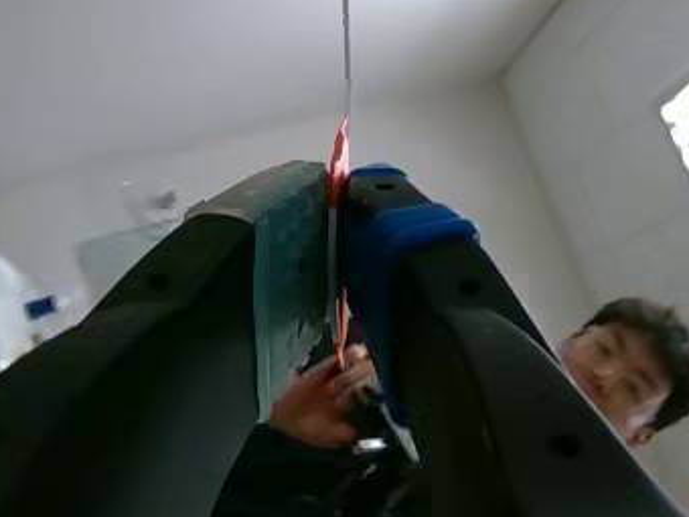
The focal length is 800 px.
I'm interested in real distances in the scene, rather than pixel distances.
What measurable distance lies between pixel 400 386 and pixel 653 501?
4.7 centimetres

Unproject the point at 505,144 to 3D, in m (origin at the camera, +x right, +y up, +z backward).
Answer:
(0.581, 0.408, -2.799)

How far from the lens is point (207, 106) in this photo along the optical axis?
7.648ft

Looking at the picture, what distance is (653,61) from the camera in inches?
80.23

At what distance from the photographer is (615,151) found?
2332mm

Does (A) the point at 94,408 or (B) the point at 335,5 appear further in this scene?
(B) the point at 335,5

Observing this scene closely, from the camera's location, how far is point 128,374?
78 millimetres

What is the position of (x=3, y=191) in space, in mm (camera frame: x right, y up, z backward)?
(-1032, 207, -2481)

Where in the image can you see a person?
[633,370]

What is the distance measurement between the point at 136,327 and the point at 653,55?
219.8cm

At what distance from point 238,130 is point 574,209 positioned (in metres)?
1.153

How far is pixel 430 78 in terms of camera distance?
2.630 metres

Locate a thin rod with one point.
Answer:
(345, 35)

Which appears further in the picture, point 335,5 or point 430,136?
point 430,136

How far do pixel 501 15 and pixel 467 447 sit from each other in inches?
95.03

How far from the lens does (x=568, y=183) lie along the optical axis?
8.610 ft

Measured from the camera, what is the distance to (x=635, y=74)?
212.6 centimetres

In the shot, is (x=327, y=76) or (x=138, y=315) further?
(x=327, y=76)

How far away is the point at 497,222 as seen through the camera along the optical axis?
274.5cm
